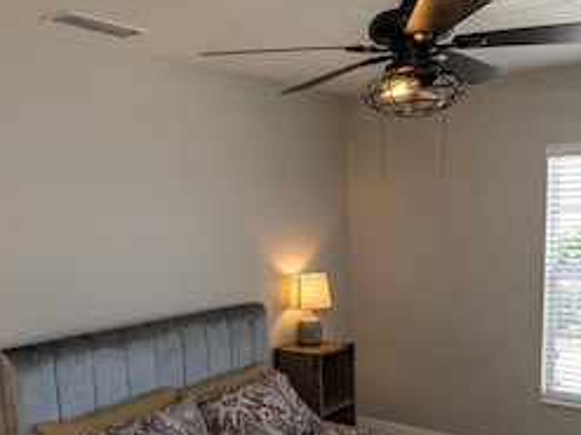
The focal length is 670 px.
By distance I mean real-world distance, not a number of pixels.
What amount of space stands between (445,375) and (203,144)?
7.69 feet

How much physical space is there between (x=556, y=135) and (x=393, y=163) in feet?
3.81

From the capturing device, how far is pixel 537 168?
4267 millimetres

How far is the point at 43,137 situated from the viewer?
3.25 m

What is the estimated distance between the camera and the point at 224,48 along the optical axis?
11.6 feet

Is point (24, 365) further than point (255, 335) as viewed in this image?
No

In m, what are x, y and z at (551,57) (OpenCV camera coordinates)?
(1.49, -0.89, 3.88)

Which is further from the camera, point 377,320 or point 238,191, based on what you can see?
point 377,320

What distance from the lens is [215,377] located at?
3.84 m

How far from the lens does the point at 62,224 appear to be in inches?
130

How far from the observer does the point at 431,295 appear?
474 cm

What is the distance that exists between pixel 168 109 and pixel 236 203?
0.73 meters

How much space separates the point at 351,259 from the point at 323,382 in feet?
3.62

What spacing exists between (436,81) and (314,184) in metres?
2.60

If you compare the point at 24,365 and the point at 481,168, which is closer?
the point at 24,365

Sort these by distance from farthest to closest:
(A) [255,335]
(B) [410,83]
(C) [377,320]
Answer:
(C) [377,320] > (A) [255,335] > (B) [410,83]

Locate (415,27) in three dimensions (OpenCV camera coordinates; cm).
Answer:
(37, -54, 202)

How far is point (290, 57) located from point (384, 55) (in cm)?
143

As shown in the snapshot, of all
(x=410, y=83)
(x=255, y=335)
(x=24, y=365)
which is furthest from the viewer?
(x=255, y=335)

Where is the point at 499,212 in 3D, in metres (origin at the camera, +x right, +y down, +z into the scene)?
(1.40, -0.01, 4.42)

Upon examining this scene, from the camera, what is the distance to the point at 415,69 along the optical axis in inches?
87.7

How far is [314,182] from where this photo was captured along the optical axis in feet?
15.8

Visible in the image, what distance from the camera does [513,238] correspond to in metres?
4.37
